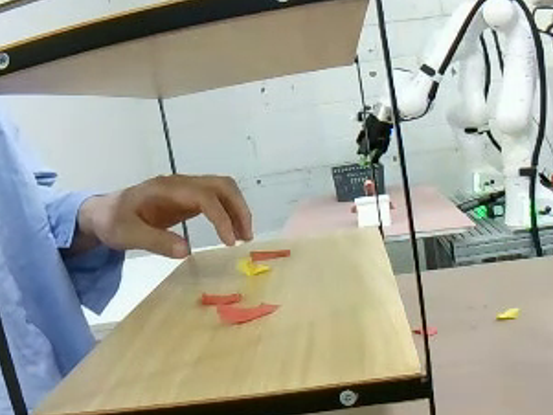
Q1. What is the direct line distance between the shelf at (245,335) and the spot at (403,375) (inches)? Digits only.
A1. 4.8

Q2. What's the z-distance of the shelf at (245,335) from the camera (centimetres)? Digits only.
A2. 38.5

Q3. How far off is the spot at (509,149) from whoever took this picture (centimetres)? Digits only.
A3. 197.6

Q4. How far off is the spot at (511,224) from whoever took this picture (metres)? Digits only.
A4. 1.991

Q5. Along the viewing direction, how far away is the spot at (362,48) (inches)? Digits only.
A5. 140.0

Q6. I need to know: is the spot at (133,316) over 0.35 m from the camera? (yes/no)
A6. Yes.

